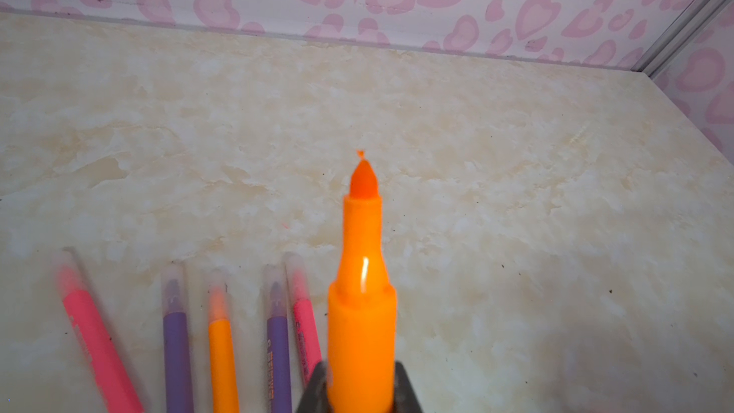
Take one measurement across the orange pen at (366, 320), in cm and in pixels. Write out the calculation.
True span ≈ 1.4 cm
Opposite edges: (327, 320), (395, 321)
Span in pixels = sqrt((395 - 327)^2 + (321 - 320)^2) = 68 px
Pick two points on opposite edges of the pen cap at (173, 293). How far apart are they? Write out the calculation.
True span ≈ 3.7 cm
Opposite edges: (172, 263), (175, 312)
Span in pixels = sqrt((175 - 172)^2 + (312 - 263)^2) = 49 px
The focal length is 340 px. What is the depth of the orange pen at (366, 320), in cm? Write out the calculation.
Depth = focal length * true span / span in pixels = 340 * 1.4 / 68 = 7.0 cm
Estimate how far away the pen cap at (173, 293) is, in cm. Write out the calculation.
Depth = focal length * true span / span in pixels = 340 * 3.7 / 49 = 25.7 cm
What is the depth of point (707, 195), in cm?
46.1
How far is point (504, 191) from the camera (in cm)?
38.8
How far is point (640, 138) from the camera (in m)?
0.508
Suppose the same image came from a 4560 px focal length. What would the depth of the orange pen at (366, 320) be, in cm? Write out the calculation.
Depth = focal length * true span / span in pixels = 4560 * 1.4 / 68 = 93.9 cm
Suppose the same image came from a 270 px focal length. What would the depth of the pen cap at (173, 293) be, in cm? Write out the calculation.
Depth = focal length * true span / span in pixels = 270 * 3.7 / 49 = 20.4 cm
